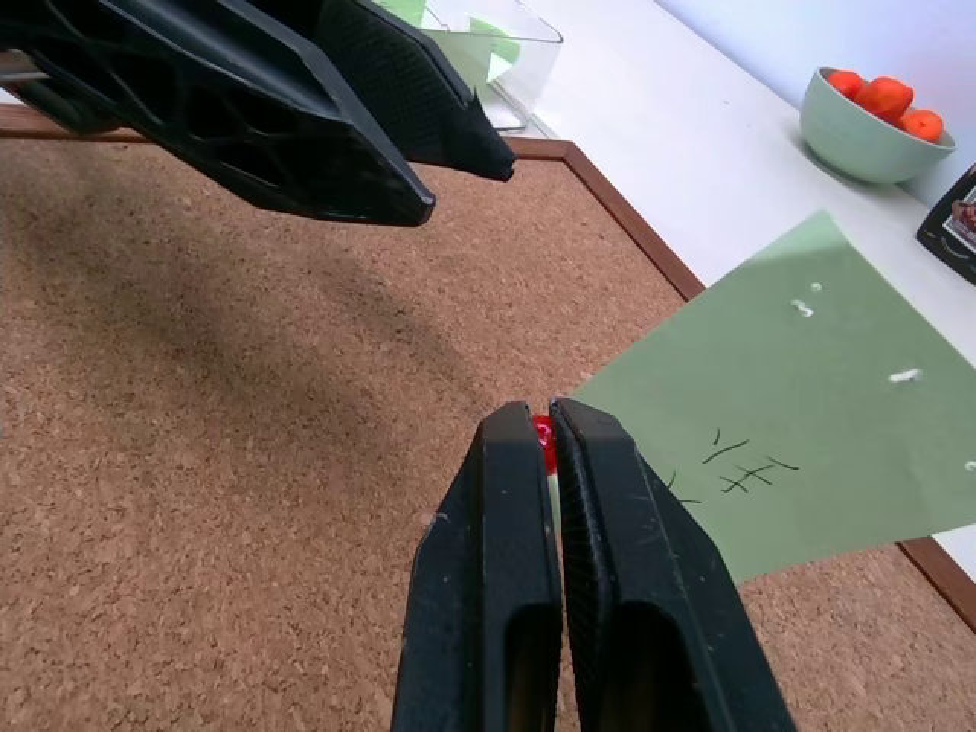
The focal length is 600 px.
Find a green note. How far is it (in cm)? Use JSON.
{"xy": [760, 403], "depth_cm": 9.8}
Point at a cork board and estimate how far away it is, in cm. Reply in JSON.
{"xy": [249, 392], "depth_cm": 16.6}
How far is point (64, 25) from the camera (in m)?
0.095
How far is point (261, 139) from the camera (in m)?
0.102
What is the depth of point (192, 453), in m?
0.149
